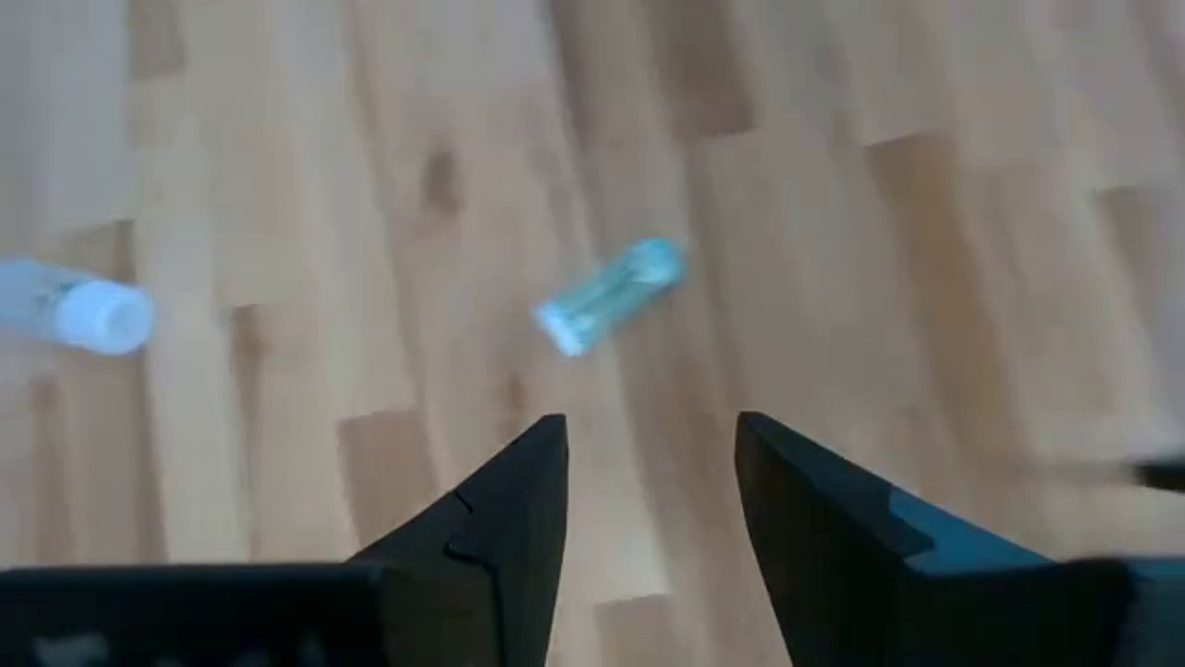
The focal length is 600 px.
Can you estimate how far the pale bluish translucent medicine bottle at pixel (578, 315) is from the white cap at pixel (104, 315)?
approximately 8.2in
